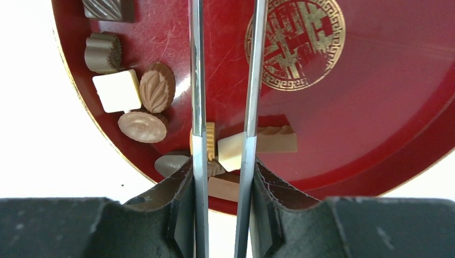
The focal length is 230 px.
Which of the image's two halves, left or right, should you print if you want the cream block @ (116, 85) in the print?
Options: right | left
left
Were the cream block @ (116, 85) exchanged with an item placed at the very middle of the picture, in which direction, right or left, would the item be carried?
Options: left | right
left
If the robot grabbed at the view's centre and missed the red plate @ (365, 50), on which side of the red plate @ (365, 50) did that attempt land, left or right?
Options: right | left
left
